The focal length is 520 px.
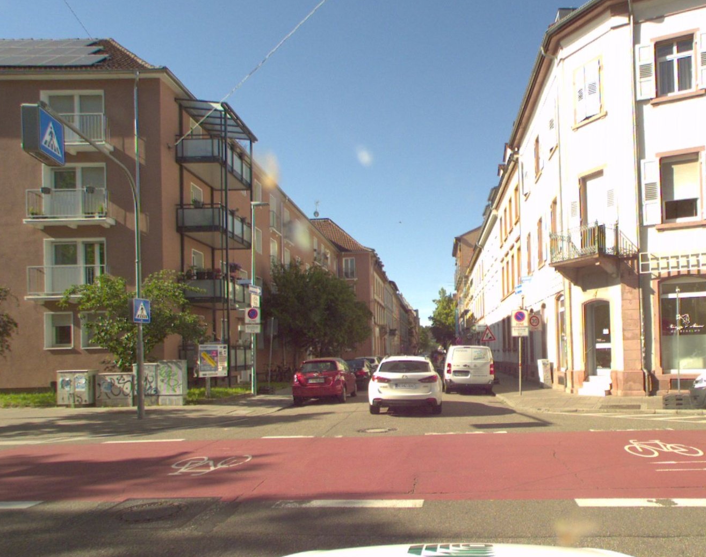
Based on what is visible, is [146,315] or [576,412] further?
[146,315]

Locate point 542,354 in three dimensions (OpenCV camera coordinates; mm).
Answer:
(8310, 3236, 21318)

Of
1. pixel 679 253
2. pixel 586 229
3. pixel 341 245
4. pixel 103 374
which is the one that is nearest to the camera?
pixel 679 253

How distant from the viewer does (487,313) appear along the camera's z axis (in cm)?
4346

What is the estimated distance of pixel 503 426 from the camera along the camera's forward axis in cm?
944

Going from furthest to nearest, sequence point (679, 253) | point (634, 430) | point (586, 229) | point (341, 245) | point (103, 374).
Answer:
point (341, 245)
point (103, 374)
point (586, 229)
point (679, 253)
point (634, 430)

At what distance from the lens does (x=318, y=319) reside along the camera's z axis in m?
28.8

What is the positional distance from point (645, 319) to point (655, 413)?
4.45 metres

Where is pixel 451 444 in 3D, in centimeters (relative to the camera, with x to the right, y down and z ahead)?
(153, 251, 763)

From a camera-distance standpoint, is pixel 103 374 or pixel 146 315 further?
pixel 103 374

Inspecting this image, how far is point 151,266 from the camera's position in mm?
21514

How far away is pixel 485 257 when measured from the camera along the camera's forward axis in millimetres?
44341

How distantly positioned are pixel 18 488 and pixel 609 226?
599 inches

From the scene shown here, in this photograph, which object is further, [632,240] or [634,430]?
[632,240]

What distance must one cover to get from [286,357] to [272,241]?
7.73 m

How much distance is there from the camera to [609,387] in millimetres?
14775

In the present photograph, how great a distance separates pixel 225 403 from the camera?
57.0 feet

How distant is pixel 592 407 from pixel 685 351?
4.05 metres

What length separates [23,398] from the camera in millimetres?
19720

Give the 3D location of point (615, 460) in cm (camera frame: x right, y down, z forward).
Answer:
(334, 227, 594)

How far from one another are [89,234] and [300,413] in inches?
495

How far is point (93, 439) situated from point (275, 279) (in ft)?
64.0

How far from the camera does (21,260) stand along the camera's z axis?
22.3m
